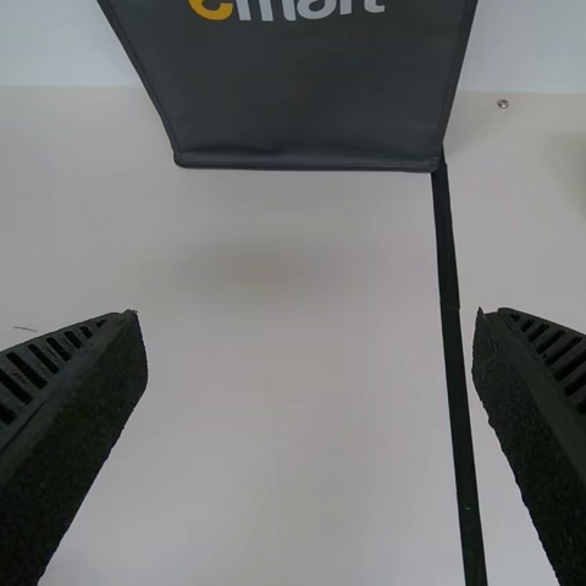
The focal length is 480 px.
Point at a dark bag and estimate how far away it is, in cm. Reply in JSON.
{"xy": [260, 84], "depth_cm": 44.3}
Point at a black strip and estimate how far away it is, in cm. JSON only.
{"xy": [474, 567], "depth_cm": 38.0}
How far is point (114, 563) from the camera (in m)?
0.377
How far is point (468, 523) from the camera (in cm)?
39.3
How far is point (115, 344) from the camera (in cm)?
9.9
